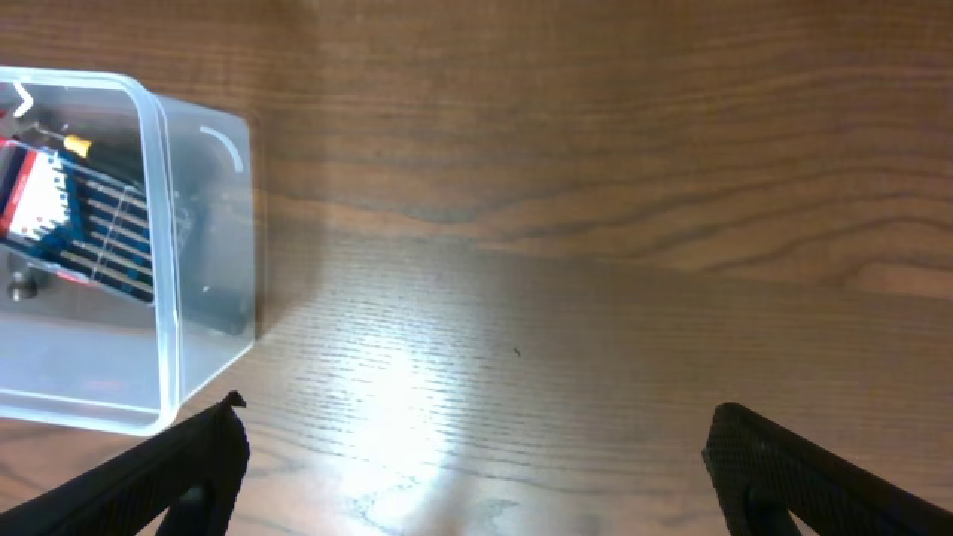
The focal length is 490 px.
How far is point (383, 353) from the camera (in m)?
0.335
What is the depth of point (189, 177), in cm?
31.5
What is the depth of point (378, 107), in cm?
30.0
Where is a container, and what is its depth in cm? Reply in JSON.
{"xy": [113, 350], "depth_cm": 36.7}
